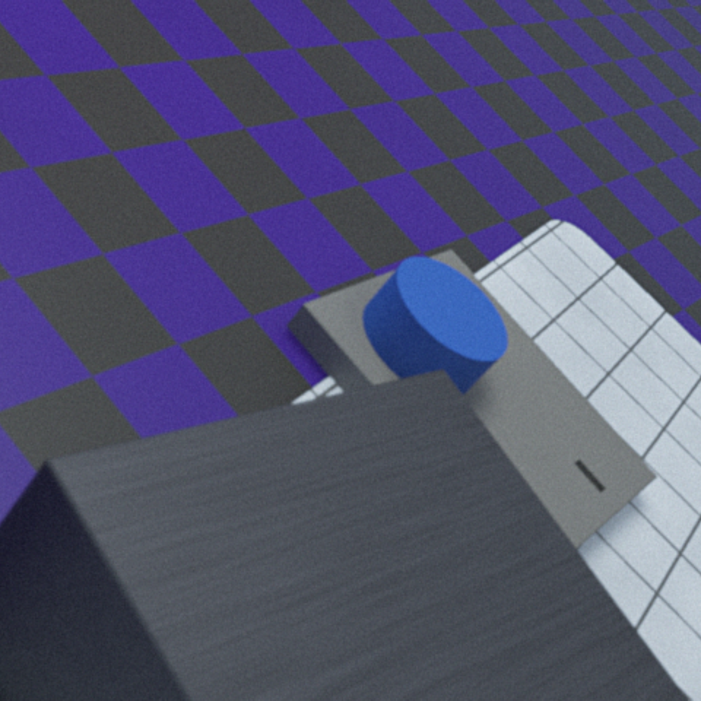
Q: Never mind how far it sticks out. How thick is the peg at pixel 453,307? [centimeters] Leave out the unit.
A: 3.8
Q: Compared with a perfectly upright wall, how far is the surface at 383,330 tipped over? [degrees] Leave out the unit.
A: 0
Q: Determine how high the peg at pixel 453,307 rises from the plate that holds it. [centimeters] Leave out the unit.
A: 1.7
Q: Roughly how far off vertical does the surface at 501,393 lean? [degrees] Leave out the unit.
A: 90
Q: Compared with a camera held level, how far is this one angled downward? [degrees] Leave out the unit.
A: 33
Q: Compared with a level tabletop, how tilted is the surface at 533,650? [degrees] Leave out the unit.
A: 0
